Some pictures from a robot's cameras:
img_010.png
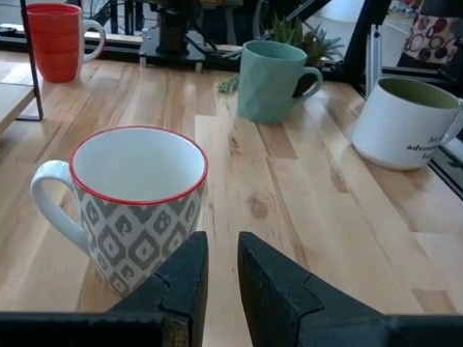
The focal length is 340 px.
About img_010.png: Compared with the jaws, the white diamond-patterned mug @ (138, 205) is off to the left.
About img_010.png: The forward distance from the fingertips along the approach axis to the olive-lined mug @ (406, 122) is 0.294 m.
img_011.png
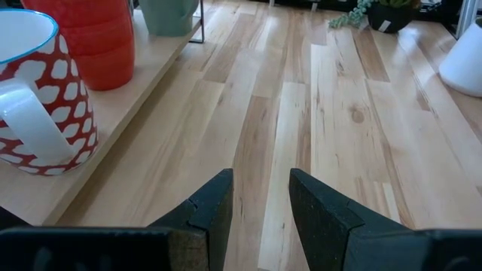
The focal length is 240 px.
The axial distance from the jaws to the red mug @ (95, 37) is 0.158 m.
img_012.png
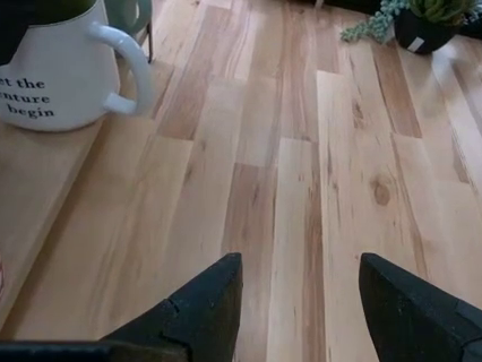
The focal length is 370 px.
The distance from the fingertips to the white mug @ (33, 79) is 0.240 m.
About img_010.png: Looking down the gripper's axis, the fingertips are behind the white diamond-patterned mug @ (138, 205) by 0.065 m.
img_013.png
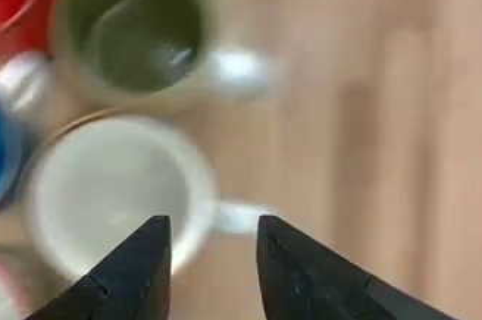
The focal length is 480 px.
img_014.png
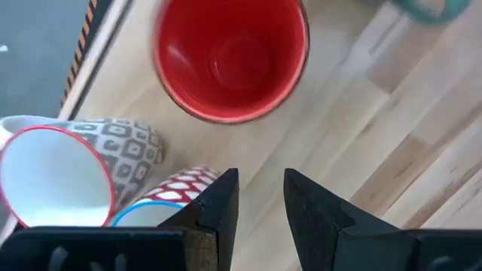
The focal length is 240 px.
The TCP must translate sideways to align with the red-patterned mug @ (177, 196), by 0.054 m left.
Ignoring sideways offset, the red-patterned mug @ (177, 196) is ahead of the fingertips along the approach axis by 0.042 m.
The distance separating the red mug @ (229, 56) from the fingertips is 0.158 m.
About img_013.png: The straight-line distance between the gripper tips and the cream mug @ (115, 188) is 0.226 m.
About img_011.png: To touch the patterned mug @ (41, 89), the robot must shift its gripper 0.133 m left, 0.032 m up and 0.052 m forward.
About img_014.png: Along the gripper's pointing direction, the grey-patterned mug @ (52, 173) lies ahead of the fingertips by 0.051 m.
